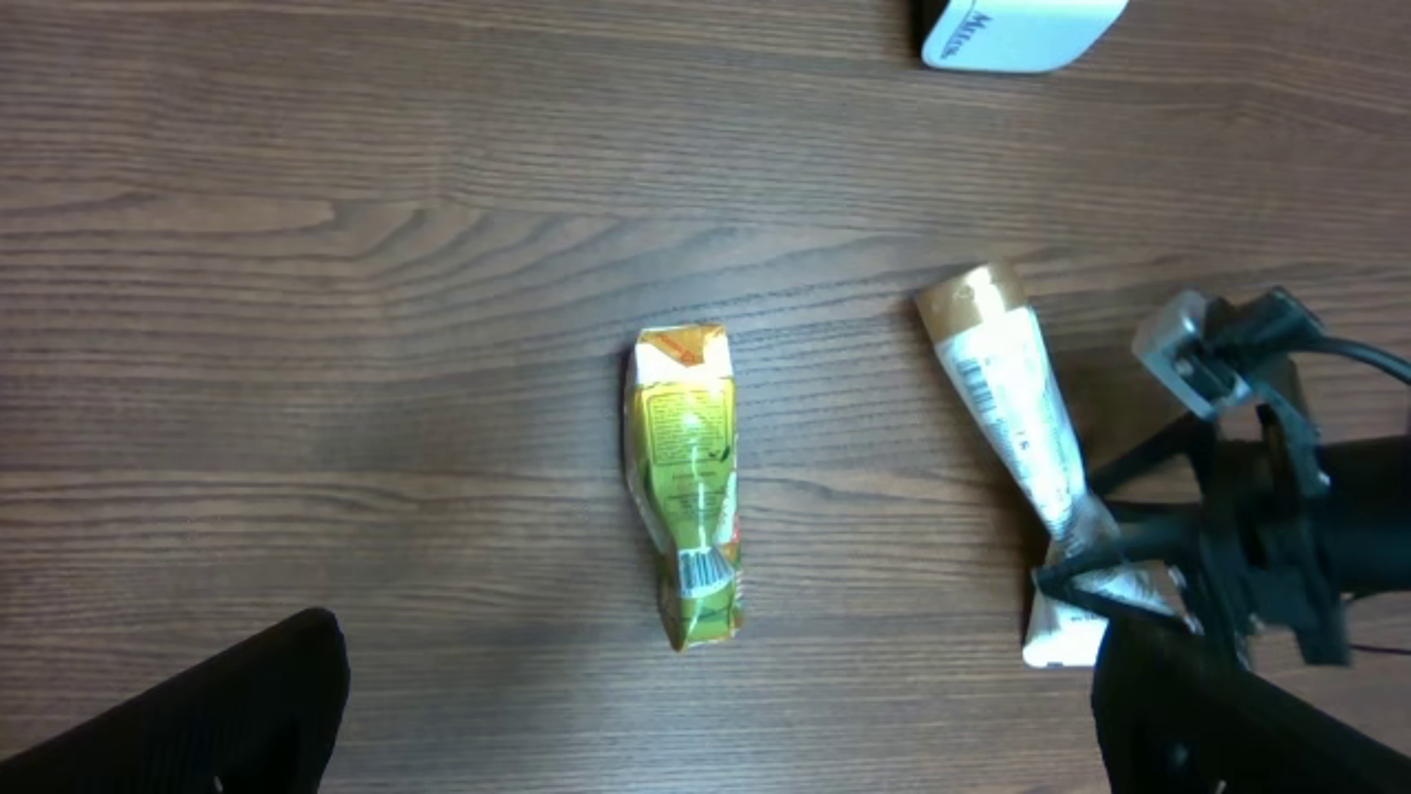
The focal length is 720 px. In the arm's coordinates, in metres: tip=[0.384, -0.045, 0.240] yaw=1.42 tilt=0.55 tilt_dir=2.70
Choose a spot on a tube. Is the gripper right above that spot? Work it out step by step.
Tube: pixel (977, 312)
Spot straight below the gripper: (618, 506)
Error right in the picture ~ 0.158 m
Error up in the picture ~ 0.090 m
Picture right, in the arm's axes = (cos(yaw), sin(yaw)) = (cos(1.42), sin(1.42)) = (0.150, 0.989)
Picture up, in the arm's axes = (-sin(yaw), cos(yaw)) = (-0.989, 0.150)
Move = error right * picture right + error up * picture up = 0.158 * (0.150, 0.989) + 0.090 * (-0.989, 0.150) = (-0.065, 0.170) m
Target = tip + move = (0.384, -0.045) + (-0.065, 0.170) = (0.319, 0.125) m
Distance to move = sqrt((-0.065)**2 + 0.170**2) = 0.182 m
Lined up (within 0.02 m)? 0.182 >= 0.02, so no
